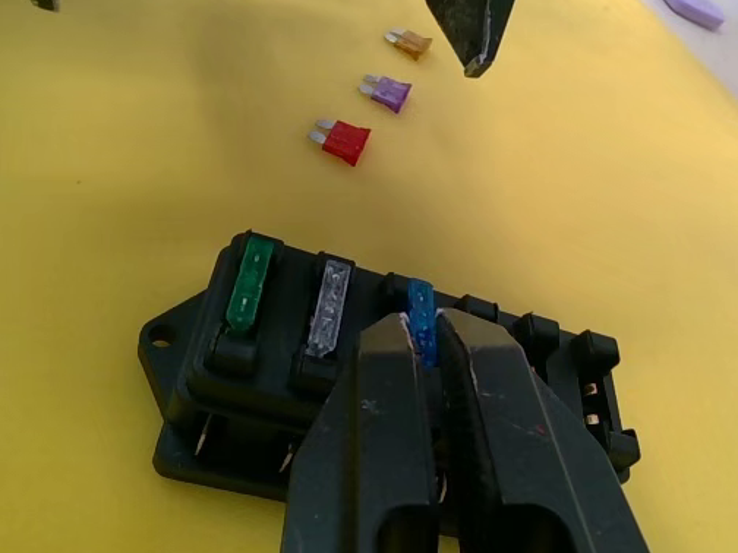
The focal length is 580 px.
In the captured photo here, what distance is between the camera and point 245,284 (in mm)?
115

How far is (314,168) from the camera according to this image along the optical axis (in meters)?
0.189

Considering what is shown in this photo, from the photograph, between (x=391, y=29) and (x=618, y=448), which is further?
(x=391, y=29)

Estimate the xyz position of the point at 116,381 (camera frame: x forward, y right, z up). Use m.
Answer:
(0.125, -0.056, -0.023)

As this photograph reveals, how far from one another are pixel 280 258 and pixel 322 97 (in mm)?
108

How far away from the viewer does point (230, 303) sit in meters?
0.113

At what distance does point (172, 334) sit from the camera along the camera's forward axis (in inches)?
5.11

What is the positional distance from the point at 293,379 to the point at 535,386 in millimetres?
53

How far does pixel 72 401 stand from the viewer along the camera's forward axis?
0.119 m

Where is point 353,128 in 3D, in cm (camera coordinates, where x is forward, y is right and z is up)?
(20.3, -0.6, 5.3)

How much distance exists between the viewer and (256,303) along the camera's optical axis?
0.378 ft

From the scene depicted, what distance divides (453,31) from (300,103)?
3.89 inches

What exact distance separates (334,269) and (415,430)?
0.216 feet

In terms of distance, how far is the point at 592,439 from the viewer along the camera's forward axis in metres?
0.066

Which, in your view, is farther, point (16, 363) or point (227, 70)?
point (227, 70)

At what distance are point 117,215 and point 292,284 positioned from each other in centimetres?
5.7

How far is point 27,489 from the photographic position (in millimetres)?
107

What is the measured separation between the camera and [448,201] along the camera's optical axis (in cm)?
20.5

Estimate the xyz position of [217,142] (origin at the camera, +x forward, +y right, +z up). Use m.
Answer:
(0.179, -0.047, 0.042)

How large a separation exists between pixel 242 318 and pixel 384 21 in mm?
206

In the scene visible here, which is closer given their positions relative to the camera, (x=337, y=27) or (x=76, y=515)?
(x=76, y=515)
